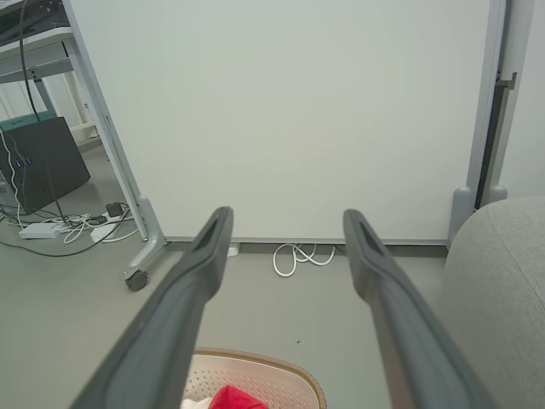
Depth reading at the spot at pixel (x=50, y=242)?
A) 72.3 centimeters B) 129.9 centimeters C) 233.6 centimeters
B
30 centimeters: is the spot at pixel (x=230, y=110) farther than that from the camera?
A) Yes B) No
A
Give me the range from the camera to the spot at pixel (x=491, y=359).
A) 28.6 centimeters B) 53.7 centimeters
A
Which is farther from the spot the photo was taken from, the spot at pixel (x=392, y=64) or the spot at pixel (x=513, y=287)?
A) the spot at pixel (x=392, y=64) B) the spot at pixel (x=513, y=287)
A
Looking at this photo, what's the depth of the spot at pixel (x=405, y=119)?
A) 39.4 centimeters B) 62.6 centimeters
B
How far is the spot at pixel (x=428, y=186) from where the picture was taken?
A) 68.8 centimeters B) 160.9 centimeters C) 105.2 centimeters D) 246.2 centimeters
A
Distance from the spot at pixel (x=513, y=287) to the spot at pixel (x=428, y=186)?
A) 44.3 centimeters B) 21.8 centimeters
A
